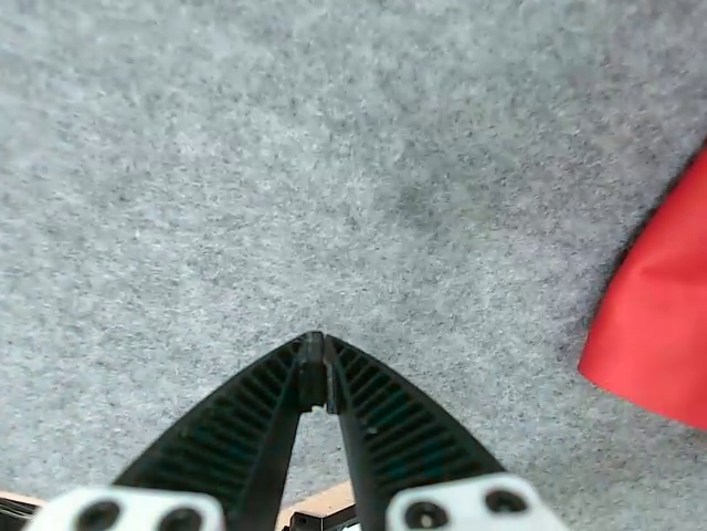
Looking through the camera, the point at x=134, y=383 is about 19.1 cm away.
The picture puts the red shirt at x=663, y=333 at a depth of 16.2 cm.
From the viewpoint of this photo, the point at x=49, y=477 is 21.8 cm away.
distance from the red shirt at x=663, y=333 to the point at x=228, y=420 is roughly 14.1 cm
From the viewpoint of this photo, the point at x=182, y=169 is 14.8 cm away.
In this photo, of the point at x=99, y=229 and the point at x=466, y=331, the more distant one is the point at x=466, y=331.
